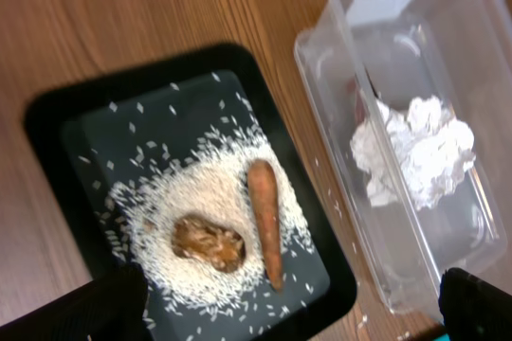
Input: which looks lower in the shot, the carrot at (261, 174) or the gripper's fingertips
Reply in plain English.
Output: In the shot, the gripper's fingertips appear lower than the carrot at (261, 174).
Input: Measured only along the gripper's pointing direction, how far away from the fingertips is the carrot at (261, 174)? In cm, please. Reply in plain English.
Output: Looks like 18.0 centimeters.
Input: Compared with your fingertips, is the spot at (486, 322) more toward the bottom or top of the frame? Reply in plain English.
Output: The spot at (486, 322) is nearer the bottom of the frame than the fingertips.
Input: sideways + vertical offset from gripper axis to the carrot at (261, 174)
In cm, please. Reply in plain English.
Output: It's 3.0 centimeters left and 5.4 centimeters down.
